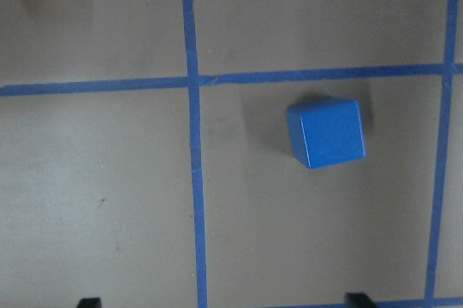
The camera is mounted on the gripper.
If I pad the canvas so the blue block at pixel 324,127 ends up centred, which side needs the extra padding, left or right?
right
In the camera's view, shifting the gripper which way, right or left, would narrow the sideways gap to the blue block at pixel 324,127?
right
